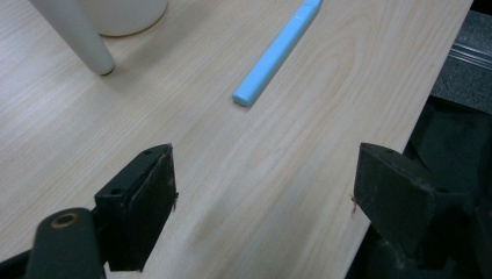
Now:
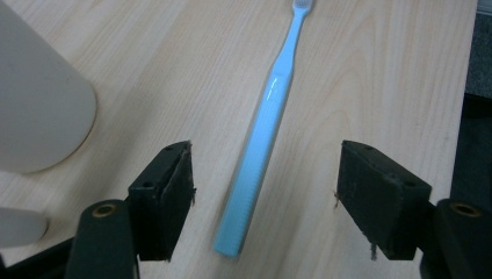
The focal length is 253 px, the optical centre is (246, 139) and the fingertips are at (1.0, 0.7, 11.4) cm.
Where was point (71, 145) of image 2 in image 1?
[143, 23]
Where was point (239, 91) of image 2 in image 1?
[275, 14]
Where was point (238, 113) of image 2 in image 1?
[270, 27]
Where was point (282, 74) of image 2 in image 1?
[311, 5]
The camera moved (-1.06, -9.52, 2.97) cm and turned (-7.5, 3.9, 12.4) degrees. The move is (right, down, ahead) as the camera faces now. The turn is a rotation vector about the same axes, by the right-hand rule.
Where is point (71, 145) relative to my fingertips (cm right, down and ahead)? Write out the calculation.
In image 1: (143, 23)
Lens distortion: small
With the camera's turn undone = (143, 23) rotated by (7.5, -3.9, -12.4) degrees = (85, 6)
Parallax in y = 6 - 145 = -139 px
Pixels from centre = 6 - 139 = -133 px
Depth = (focal length · move down - pixels from centre · move ahead) / parallax = (253 · (-9.52) - (-133) · 2.97) / (-139) = (-2408.56 - (-395.01)) / (-139) = -2013.55 / (-139) = 14.5 cm
Right of the camera = (x - centre x) · depth / focal length = (71 - 246) · 14.5 / 253 = -10.0 cm
Down from the camera = (y - centre y) · depth / focal length = (145 - 139) · 14.5 / 253 = 0.3 cm
Offset = (right, down, depth) - fingertips = (-10.0, 0.3, 14.5) - (1.0, 0.7, 11.4) = (-11.0, -0.4, 3.1) cm
Between the fingers? no
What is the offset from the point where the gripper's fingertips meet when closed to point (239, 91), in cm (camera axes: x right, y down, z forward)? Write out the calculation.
In image 1: (275, 14)
Lens distortion: small
With the camera's turn undone = (275, 14) rotated by (7.5, -3.9, -12.4) degrees = (226, -32)
Parallax in y = -32 - 91 = -123 px
Pixels from centre = -32 - 139 = -171 px
Depth = (focal length · move down - pixels from centre · move ahead) / parallax = (253 · (-9.52) - (-171) · 2.97) / (-123) = (-2408.56 - (-507.87)) / (-123) = -1900.69 / (-123) = 15.5 cm
Right of the camera = (x - centre x) · depth / focal length = (239 - 246) · 15.5 / 253 = -0.4 cm
Down from the camera = (y - centre y) · depth / focal length = (91 - 139) · 15.5 / 253 = -2.9 cm
Offset = (right, down, depth) - fingertips = (-0.4, -2.9, 15.5) - (1.0, 0.7, 11.4) = (-1.4, -3.6, 4.1) cm
Between the fingers? no
